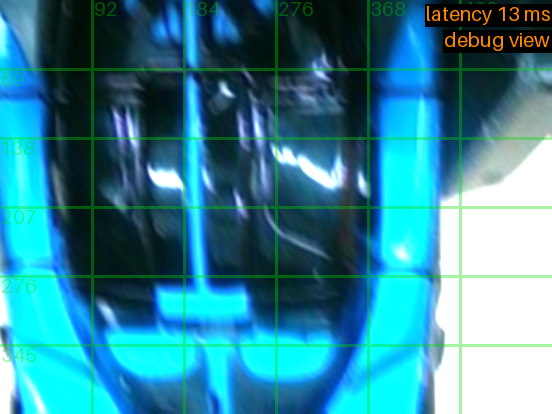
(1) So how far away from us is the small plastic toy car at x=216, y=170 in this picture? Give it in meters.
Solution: About 0.081 m
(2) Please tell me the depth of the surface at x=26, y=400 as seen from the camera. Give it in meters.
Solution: About 0.090 m
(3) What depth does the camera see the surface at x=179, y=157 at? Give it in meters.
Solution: About 0.080 m
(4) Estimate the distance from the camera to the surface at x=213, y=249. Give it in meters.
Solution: About 0.083 m
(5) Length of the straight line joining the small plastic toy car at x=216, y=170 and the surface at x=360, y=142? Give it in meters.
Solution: About 0.018 m
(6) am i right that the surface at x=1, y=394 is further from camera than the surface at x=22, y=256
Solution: Yes
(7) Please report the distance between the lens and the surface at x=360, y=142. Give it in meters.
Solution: About 0.082 m
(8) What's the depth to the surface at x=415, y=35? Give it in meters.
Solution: About 0.078 m
